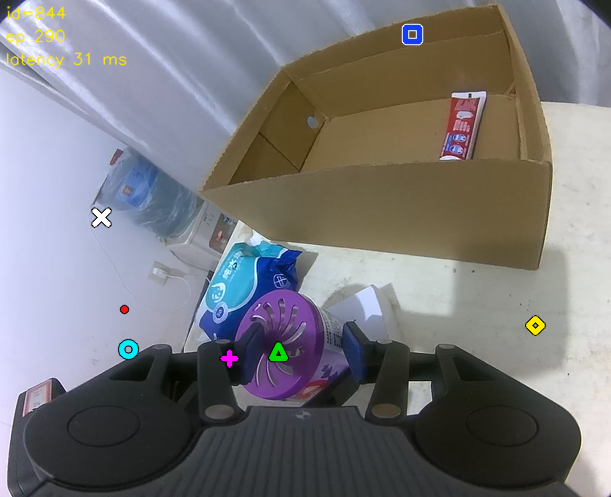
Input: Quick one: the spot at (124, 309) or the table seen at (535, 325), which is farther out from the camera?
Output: spot at (124, 309)
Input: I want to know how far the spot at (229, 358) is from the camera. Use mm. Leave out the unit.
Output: 93
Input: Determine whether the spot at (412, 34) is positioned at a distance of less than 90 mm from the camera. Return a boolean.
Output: False
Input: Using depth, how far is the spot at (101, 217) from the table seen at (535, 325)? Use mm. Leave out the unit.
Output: 1198
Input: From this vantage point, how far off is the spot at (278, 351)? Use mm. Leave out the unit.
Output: 151
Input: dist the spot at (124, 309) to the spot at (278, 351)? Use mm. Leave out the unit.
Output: 1152
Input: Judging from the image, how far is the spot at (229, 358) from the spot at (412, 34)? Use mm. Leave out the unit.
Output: 328
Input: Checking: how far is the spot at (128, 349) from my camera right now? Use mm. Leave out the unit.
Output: 1038
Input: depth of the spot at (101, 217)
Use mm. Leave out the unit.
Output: 871
